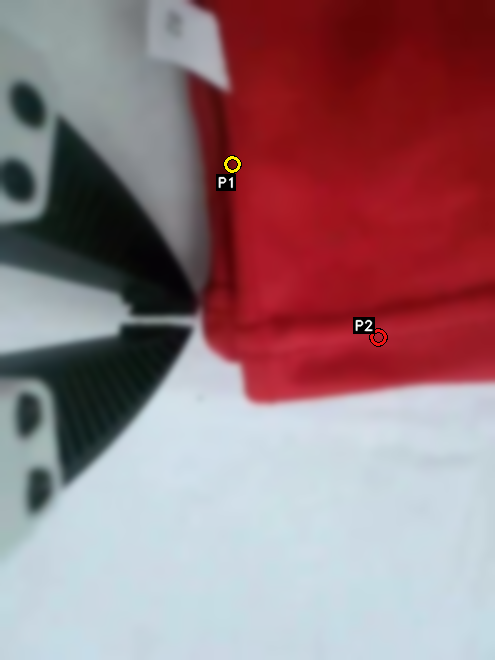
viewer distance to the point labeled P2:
5 in.
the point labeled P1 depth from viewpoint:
5 in.
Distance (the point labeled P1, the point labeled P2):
2 in.
